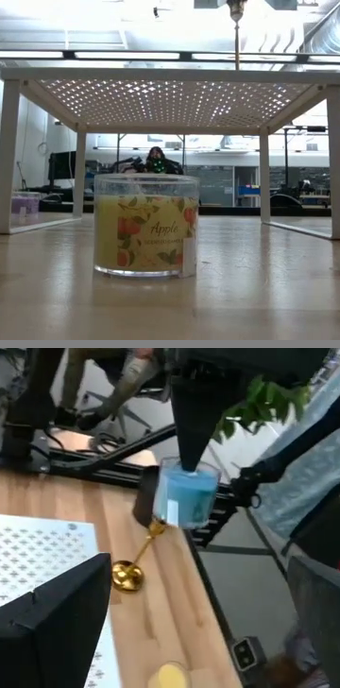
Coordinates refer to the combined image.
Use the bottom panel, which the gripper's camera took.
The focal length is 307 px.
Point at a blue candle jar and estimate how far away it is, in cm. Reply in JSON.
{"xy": [185, 498], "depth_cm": 23.6}
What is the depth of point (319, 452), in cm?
215.6
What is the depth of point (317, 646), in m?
0.09
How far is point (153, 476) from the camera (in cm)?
66.0
